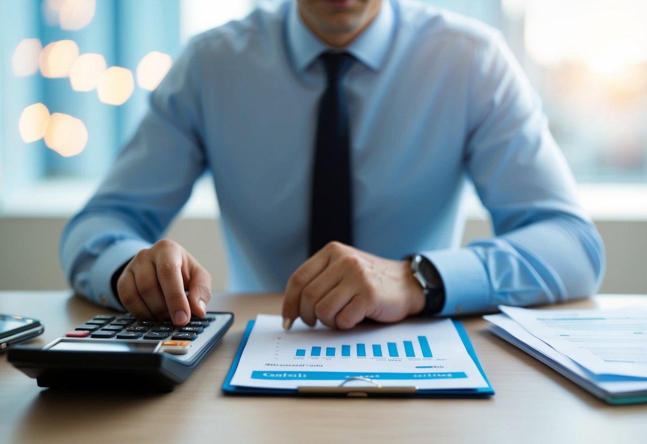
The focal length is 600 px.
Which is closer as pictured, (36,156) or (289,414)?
(289,414)

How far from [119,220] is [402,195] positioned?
1.89 ft

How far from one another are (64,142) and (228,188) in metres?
1.47

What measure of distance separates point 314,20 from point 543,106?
157cm

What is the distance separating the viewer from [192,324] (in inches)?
27.8

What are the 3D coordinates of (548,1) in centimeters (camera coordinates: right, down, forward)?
(88, -87, 238)

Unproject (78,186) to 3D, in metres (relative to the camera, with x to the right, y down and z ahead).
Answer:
(-1.03, -0.15, 2.54)

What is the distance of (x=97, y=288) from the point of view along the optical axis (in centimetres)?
93

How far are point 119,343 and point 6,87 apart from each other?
215cm

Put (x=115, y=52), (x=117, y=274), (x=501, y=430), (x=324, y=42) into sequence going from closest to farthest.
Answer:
1. (x=501, y=430)
2. (x=117, y=274)
3. (x=324, y=42)
4. (x=115, y=52)

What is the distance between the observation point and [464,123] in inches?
49.1

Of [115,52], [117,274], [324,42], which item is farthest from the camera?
[115,52]

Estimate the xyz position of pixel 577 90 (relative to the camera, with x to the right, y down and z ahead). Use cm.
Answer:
(104, -53, 246)

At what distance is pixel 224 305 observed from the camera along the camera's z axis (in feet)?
3.01

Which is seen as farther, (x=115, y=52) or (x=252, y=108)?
(x=115, y=52)

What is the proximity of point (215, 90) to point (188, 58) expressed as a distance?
11 cm

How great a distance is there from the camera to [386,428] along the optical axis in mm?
497

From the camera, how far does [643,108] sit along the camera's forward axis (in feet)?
7.97

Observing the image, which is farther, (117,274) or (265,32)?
(265,32)

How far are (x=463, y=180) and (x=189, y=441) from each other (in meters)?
0.99

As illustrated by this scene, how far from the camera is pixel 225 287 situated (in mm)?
2377

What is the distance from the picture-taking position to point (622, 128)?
97.3 inches

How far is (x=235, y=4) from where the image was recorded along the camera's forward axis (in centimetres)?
240
